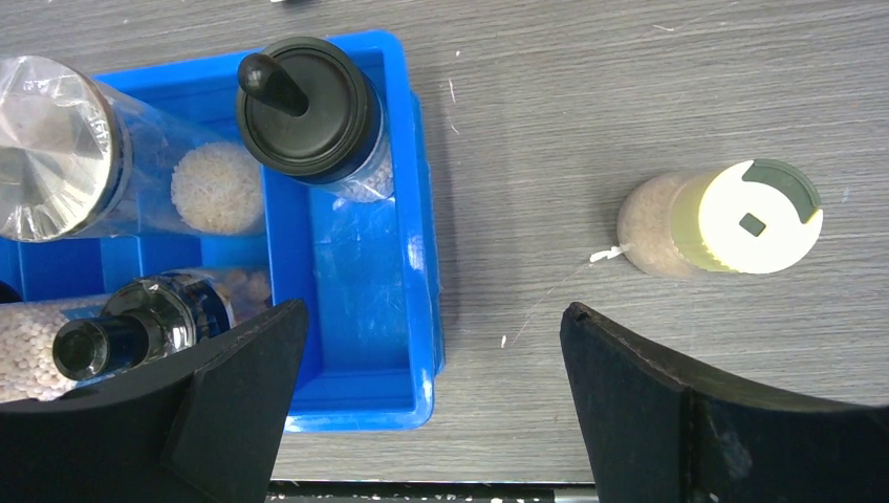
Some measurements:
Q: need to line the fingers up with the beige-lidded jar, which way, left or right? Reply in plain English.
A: Should be right.
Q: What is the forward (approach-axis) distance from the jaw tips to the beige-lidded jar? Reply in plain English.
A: Estimated 46 millimeters.
